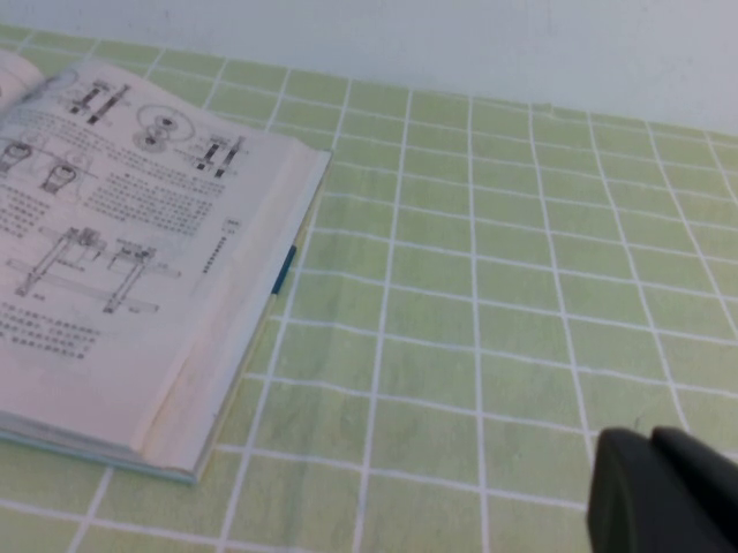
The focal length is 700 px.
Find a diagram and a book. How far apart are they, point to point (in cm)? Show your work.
Diagram: at (165, 126), depth ≈ 43.4 cm
Book: at (152, 212), depth ≈ 37.3 cm
Difference across the image ≈ 6.1 cm
Depth difference = 43.4 − 37.3 = 6.1 cm
Straight-line distance = √(difference across the image² + depth difference²) = √(6.1² + 6.1²) = 8.6 cm
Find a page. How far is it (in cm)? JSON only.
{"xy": [21, 77], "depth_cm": 45.1}
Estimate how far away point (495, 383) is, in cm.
33.4
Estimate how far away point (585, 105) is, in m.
0.573
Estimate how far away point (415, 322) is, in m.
0.358
